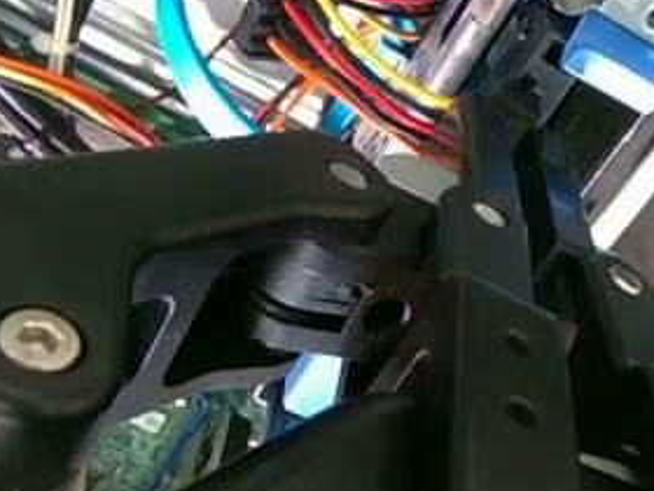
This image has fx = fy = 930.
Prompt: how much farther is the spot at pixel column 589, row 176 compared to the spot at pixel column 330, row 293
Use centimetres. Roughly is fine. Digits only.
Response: 5

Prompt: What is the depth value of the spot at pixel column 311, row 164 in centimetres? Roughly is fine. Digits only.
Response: 11

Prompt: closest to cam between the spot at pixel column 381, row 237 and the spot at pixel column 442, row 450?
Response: spot at pixel column 442, row 450

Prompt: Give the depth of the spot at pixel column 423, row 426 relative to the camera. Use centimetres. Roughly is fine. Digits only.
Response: 9

